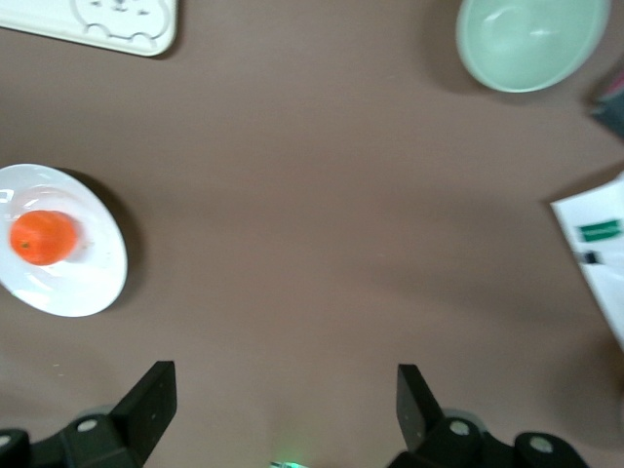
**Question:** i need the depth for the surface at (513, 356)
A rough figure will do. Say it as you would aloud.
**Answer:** Fifty-one centimetres

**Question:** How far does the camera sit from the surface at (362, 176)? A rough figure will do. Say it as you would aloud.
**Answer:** Forty-six centimetres

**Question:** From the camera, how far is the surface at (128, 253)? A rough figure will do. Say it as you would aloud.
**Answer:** Fifty-four centimetres

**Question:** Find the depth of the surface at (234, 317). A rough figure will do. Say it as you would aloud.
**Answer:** Fifty-five centimetres

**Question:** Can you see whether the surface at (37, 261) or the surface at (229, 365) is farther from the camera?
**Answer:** The surface at (229, 365)

